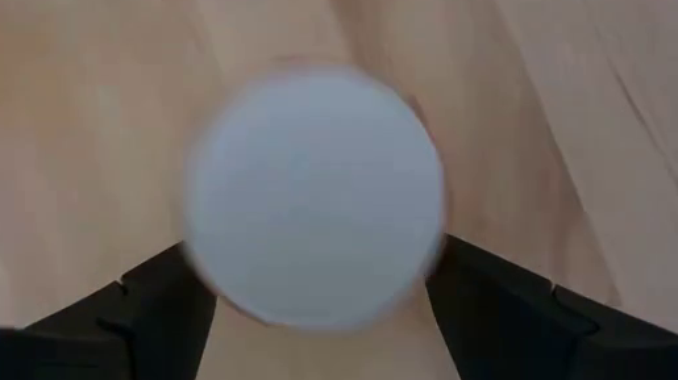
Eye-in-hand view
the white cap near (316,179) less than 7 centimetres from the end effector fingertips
Yes
